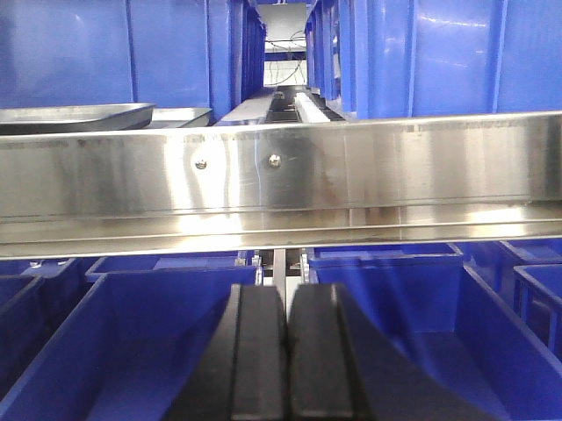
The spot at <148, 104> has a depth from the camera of 449 mm.
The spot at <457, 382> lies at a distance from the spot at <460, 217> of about 736 mm.
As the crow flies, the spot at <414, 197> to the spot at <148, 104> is 285 mm.
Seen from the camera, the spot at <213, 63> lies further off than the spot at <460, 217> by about 241 mm.
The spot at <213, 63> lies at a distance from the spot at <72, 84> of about 178 mm.
